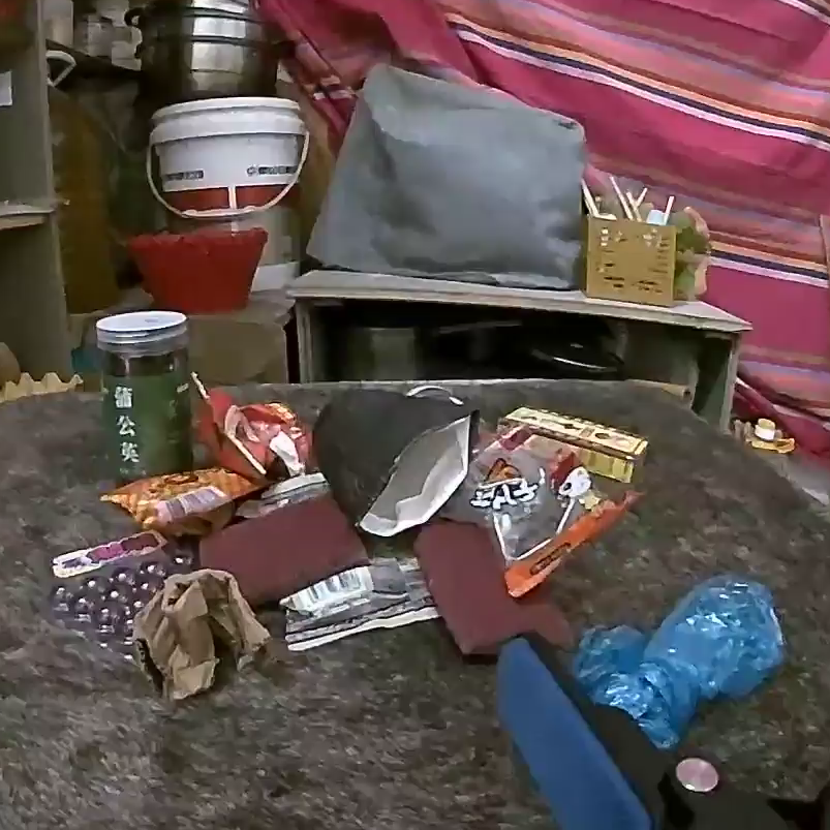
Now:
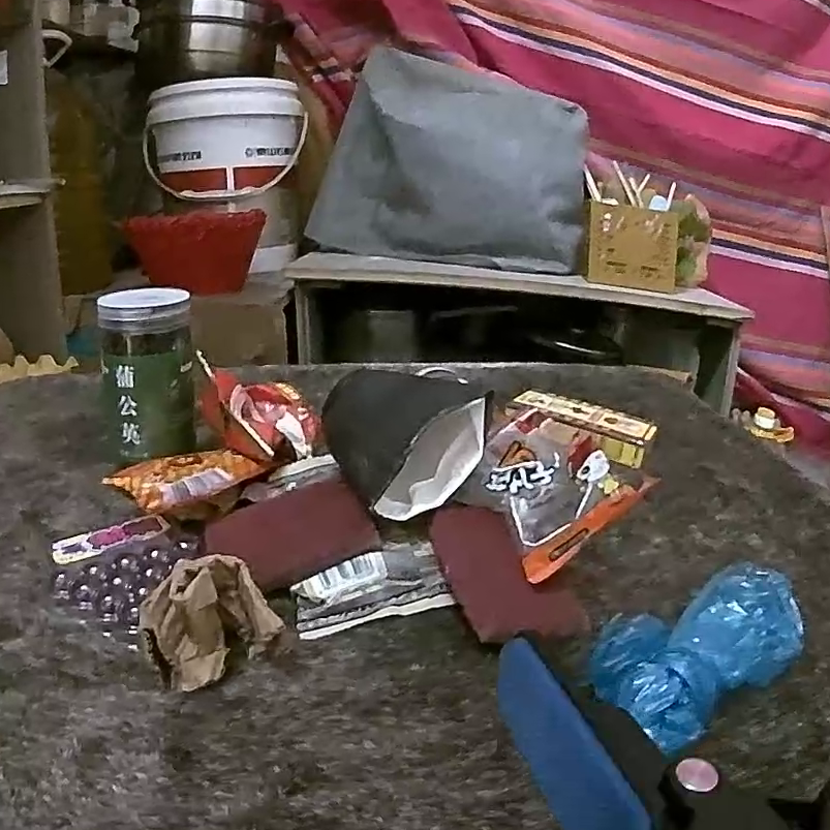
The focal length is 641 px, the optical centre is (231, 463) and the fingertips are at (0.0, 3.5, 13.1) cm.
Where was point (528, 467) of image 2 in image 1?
[512, 484]
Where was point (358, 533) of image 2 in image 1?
[345, 549]
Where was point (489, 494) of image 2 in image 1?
[474, 510]
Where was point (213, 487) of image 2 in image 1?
[207, 504]
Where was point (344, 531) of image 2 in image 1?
[332, 547]
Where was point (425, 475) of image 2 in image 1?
[411, 493]
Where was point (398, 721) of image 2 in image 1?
[380, 729]
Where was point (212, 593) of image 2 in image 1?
[202, 606]
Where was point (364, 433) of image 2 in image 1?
[352, 452]
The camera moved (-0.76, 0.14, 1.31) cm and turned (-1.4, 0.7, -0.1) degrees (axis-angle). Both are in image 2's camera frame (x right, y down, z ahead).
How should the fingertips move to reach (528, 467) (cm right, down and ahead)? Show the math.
Same point in image 1: (512, 484)
Lens distortion: too large to triangulate
Depth ≈ 30.2 cm
Right of the camera ≈ 15.1 cm
Down from the camera ≈ 0.2 cm
From the fingertips = (right, down, depth) - fingertips = (15.1, 0.2, 30.2) - (0.0, 3.5, 13.1) = (15.1, -3.3, 17.1) cm
Between the fingers? no
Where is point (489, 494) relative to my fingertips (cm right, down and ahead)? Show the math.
Same point in image 1: (474, 510)
Lens distortion: too large to triangulate
Depth ≈ 30.3 cm
Right of the camera ≈ 12.9 cm
Down from the camera ≈ 1.6 cm
From the fingertips = (right, down, depth) - fingertips = (12.9, 1.6, 30.3) - (0.0, 3.5, 13.1) = (12.9, -1.9, 17.2) cm
Between the fingers? no
